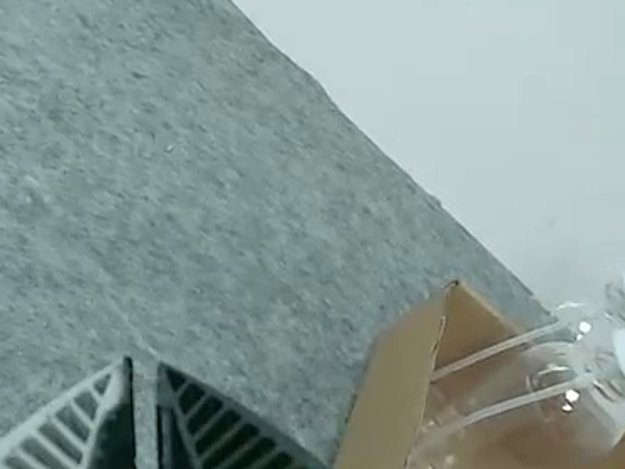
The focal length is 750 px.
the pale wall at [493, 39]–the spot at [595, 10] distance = 2.1 in
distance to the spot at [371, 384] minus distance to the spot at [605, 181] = -6.7 in
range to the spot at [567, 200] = 18.8 in
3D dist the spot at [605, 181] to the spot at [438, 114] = 4.1 in
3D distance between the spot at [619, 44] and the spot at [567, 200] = 3.6 in
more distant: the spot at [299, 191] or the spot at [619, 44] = The spot at [619, 44]
